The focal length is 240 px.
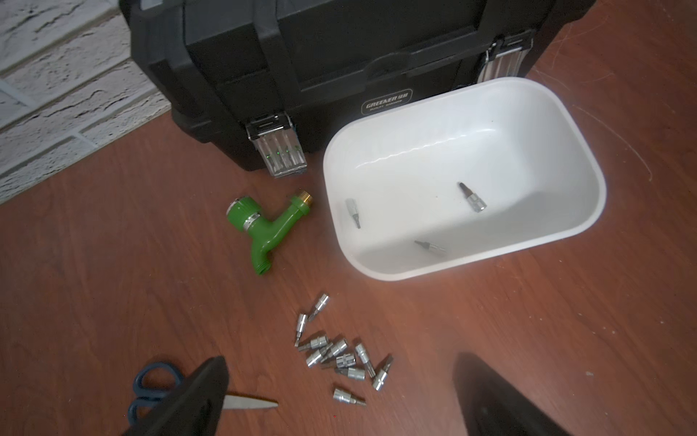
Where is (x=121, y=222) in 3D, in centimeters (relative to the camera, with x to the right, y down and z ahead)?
(-32.4, -0.2, 35.5)

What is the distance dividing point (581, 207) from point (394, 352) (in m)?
0.222

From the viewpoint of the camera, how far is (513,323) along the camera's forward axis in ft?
0.839

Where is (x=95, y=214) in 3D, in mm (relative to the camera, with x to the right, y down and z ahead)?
(-372, -13, 365)

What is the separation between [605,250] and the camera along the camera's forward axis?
26.2cm

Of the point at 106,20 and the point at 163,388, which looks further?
the point at 106,20

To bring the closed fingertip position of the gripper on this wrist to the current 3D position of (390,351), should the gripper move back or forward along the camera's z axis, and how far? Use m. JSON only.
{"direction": "forward", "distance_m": 0.170}

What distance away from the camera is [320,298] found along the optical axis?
0.282 m

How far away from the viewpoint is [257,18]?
0.178m

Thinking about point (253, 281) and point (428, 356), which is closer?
point (428, 356)

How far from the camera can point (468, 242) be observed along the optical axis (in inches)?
10.93

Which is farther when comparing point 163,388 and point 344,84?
point 163,388

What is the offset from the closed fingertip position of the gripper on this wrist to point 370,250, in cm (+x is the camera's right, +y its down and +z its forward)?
(3.1, -2.0, 19.5)

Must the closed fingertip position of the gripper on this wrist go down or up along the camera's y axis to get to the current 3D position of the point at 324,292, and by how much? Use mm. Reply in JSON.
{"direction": "down", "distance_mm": 26}

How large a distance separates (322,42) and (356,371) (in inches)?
11.45

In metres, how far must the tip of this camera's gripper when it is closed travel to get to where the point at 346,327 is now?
0.191

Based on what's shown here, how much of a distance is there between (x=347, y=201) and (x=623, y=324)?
306 mm

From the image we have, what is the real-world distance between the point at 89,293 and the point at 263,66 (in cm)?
37.1

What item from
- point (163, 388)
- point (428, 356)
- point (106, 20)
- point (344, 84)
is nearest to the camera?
point (344, 84)

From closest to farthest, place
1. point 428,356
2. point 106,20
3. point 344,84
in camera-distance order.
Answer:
point 344,84 → point 428,356 → point 106,20

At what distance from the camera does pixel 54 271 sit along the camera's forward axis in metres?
0.349

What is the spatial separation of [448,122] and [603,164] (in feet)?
0.603

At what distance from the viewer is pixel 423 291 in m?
0.275

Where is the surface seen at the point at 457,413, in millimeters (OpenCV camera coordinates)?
(114, 177, 242)

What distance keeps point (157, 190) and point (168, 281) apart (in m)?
0.132

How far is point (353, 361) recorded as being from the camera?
259 millimetres

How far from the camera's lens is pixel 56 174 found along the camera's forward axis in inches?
15.48
